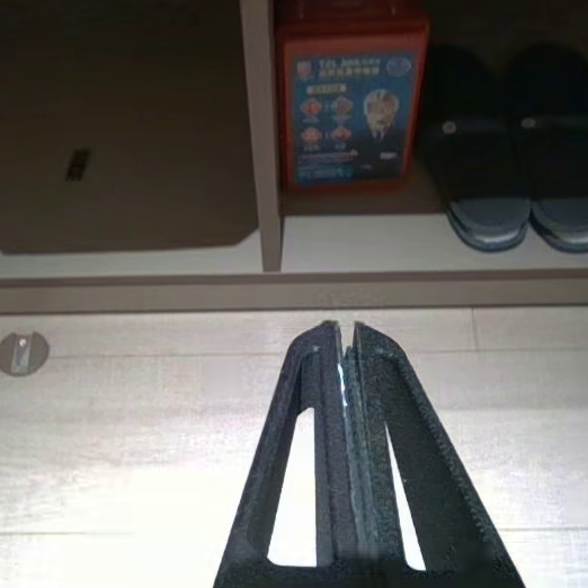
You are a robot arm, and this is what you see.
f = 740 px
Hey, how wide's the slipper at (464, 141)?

0.094 m

